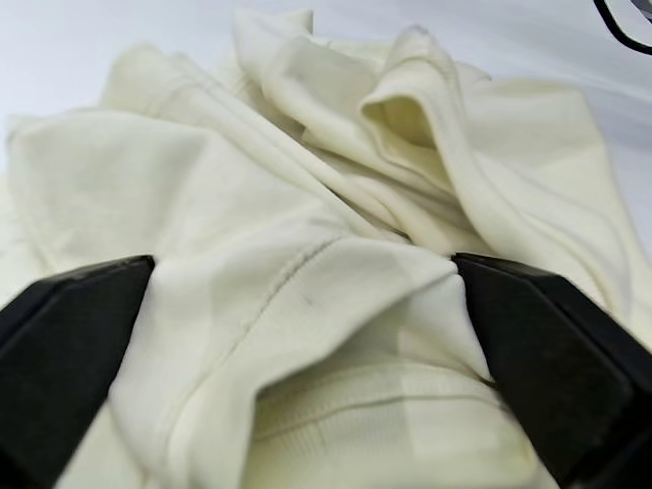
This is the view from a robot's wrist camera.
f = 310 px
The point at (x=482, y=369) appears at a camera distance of 3 inches.
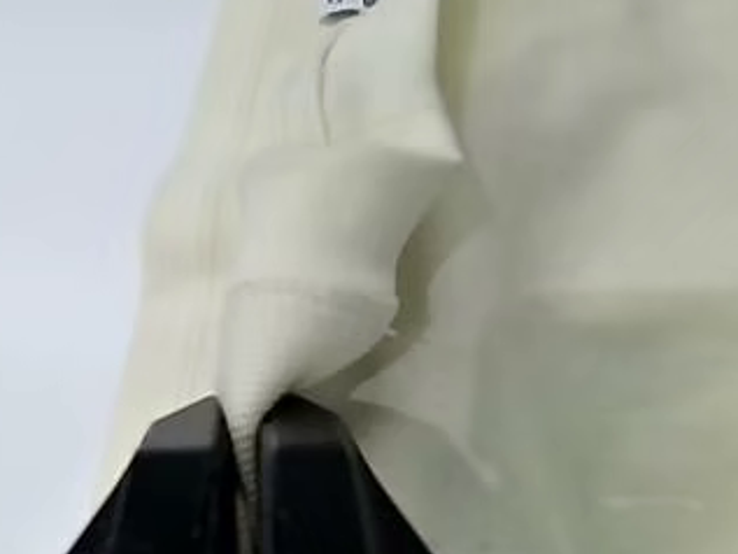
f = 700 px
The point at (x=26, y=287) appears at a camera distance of 8 inches.
